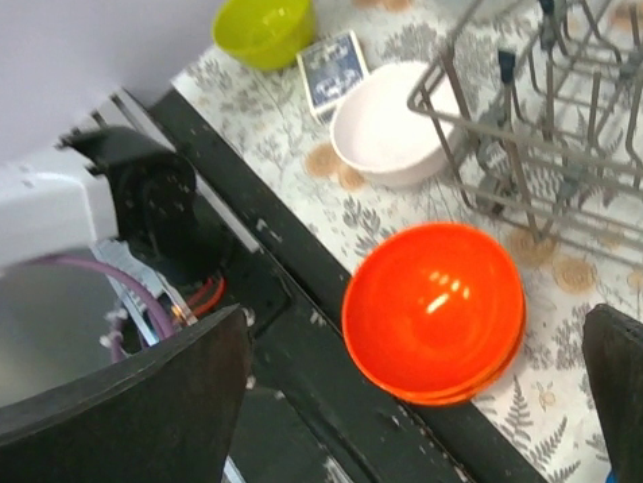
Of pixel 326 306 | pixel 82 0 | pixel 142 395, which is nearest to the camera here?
pixel 142 395

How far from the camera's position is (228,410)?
13.8 centimetres

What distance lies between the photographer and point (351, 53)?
57.9cm

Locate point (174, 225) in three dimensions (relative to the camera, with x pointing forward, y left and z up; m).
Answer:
(0.462, 0.108, 0.011)

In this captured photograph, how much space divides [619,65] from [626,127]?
5.0 cm

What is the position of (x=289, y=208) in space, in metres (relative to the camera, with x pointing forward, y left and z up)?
(0.542, 0.027, 0.030)

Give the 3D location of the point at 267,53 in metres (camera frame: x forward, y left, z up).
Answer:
(0.598, 0.051, 0.187)

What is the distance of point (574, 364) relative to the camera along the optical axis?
36.7 centimetres

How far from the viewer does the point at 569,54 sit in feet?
1.574

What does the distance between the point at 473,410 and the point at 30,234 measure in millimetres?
312

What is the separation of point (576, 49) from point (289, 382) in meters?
0.374

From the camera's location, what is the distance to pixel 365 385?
0.428m

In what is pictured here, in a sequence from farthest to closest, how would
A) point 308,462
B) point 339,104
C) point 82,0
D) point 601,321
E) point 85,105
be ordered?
point 85,105 → point 82,0 → point 339,104 → point 308,462 → point 601,321

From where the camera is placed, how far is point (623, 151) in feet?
1.384

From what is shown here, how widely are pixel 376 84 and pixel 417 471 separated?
0.315 metres

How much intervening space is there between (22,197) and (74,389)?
32.9 centimetres

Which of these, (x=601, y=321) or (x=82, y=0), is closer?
(x=601, y=321)

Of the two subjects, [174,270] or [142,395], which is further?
[174,270]

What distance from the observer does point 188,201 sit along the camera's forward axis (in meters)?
0.463

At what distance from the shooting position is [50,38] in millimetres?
680

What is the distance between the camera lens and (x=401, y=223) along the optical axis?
1.582ft

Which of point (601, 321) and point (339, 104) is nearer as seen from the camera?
point (601, 321)

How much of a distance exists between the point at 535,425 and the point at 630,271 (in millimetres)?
126
